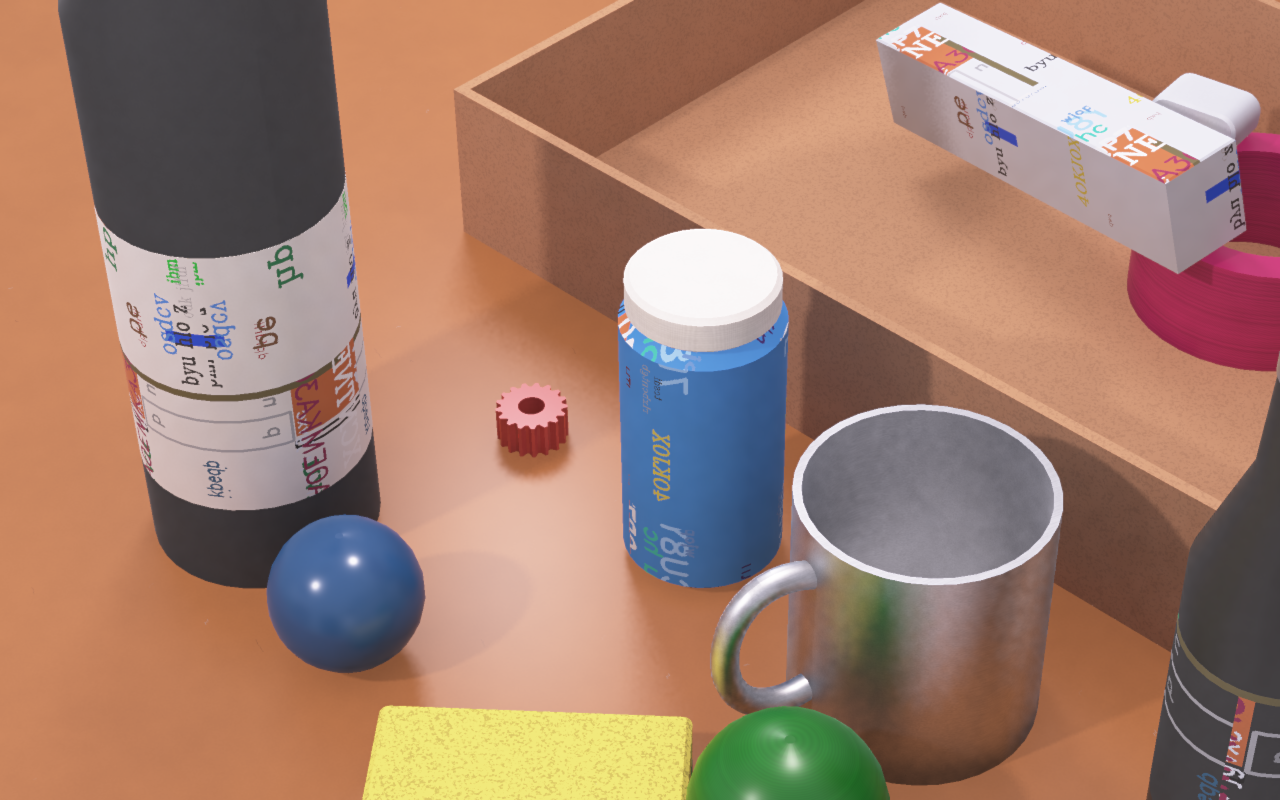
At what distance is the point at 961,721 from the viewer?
85.1cm

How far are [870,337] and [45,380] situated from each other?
0.35 meters

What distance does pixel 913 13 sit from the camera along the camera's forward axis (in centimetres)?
125.5

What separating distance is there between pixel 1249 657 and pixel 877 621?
13.4cm

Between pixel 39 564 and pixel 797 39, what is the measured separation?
47.8 centimetres

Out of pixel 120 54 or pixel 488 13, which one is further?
pixel 488 13

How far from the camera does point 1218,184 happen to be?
3.253ft

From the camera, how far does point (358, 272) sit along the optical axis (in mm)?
1101

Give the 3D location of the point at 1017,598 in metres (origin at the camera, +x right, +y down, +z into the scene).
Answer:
(0.124, 0.065, 0.824)

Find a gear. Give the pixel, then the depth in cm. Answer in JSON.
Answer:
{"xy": [532, 420], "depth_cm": 99.9}

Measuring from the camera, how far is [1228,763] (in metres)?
0.77

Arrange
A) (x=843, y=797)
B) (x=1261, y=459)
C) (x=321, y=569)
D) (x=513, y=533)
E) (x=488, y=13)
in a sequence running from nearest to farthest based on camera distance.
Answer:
1. (x=1261, y=459)
2. (x=843, y=797)
3. (x=321, y=569)
4. (x=513, y=533)
5. (x=488, y=13)

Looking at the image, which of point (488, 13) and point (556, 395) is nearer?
point (556, 395)

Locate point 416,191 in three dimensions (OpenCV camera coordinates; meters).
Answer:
(-0.102, -0.095, 1.148)

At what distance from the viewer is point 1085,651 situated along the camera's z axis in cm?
91.8

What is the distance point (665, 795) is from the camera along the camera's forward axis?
2.737ft

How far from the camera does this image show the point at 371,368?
105.0 cm

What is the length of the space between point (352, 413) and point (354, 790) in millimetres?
142

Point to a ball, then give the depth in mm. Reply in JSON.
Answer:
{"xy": [345, 594], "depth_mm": 878}
